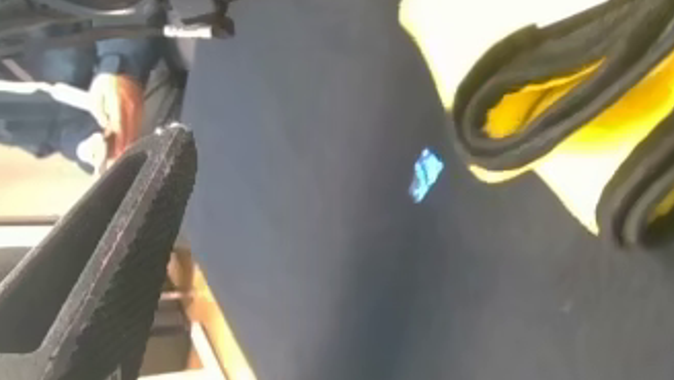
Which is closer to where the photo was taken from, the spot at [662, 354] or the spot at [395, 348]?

spot at [662, 354]

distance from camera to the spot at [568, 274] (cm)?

24.9

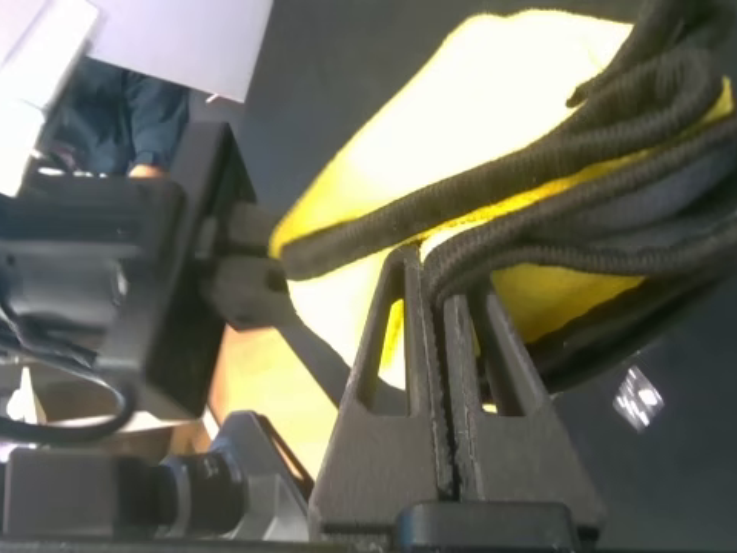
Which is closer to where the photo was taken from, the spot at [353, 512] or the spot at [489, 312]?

spot at [353, 512]

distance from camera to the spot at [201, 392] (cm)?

18.5

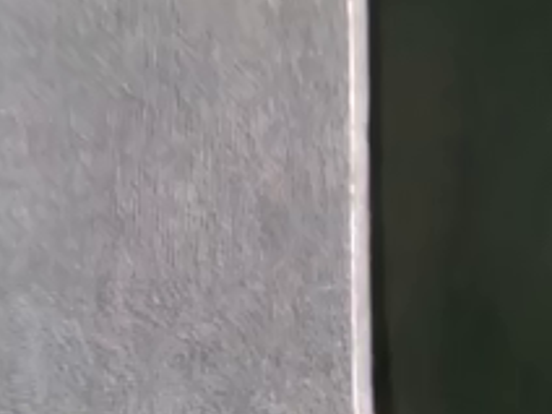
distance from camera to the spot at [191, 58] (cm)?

26.4

